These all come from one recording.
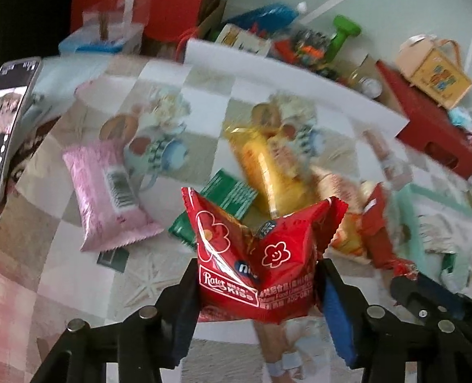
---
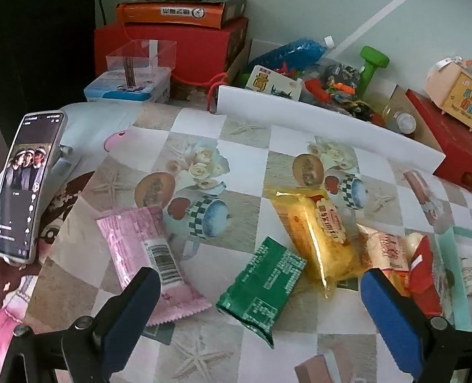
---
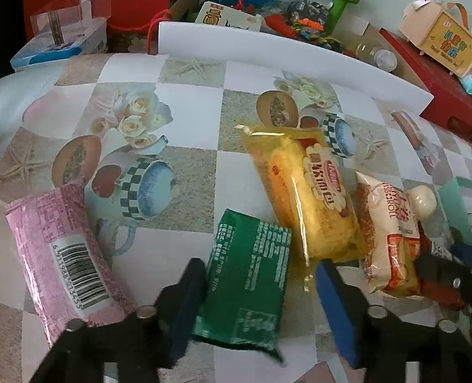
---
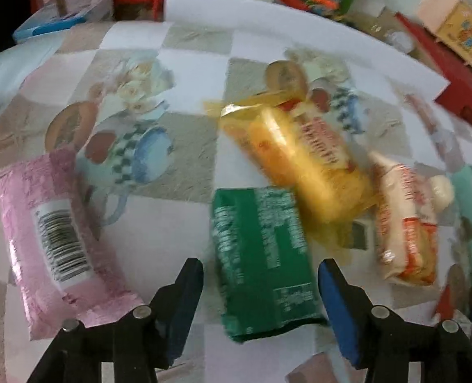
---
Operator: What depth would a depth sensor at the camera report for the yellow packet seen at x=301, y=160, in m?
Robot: About 0.117 m.
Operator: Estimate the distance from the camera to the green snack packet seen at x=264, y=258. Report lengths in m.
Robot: About 0.110 m.
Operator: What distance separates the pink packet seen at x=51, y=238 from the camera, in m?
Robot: About 0.087 m.
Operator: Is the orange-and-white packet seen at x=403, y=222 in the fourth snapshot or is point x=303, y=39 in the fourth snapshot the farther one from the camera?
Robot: Point x=303, y=39 in the fourth snapshot.
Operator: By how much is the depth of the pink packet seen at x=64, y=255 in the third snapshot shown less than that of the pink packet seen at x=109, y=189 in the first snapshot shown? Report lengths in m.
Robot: 0.072 m.
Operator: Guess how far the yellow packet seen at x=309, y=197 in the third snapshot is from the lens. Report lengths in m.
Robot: About 0.130 m.
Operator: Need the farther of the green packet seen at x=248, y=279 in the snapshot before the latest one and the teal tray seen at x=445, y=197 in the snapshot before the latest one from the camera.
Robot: The teal tray.
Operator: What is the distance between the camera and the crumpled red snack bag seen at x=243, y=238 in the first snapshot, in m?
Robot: About 0.104 m.
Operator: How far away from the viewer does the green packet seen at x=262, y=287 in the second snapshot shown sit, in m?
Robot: About 0.176 m.
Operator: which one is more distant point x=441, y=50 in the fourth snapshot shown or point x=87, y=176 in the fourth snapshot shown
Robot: Point x=441, y=50 in the fourth snapshot shown.
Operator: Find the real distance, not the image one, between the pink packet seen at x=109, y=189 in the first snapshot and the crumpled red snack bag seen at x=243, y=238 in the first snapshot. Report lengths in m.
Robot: About 0.121 m.
